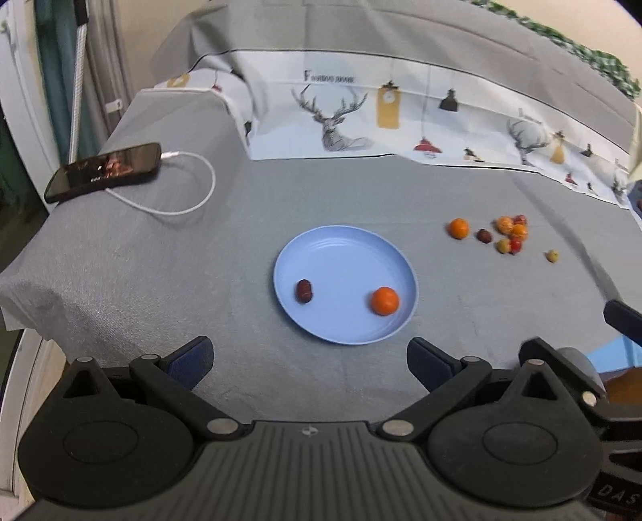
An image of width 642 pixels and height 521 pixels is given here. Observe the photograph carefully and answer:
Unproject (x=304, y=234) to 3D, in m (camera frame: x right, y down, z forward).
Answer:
(-0.012, -0.048, 0.434)

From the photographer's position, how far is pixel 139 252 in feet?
0.859

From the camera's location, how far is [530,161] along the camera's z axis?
695 millimetres

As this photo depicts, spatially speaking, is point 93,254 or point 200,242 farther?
point 200,242

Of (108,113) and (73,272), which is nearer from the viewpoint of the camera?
(73,272)

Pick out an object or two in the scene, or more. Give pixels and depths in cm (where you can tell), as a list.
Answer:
- light blue plate [344,249]: 44.4 cm
- small orange [384,301]: 37.3 cm
- dark red date [304,291]: 37.9 cm
- black phone [103,172]: 27.8 cm
- white cable [214,181]
- deer-print cloth [401,116]: 67.0 cm

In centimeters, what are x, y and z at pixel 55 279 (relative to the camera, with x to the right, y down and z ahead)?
(-23.8, 1.2, 20.0)

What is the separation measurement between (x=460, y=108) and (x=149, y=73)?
2.730 feet

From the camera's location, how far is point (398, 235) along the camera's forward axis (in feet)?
1.596

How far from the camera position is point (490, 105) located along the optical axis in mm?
612

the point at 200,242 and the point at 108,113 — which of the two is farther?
the point at 108,113

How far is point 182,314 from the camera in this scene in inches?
10.65

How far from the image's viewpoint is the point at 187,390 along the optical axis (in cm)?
7.4

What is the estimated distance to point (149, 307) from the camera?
245 millimetres

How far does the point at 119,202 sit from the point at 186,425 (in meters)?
0.299

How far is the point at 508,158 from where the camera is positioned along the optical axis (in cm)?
68.3

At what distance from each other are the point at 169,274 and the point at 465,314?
0.389 metres

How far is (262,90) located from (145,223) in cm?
47.9
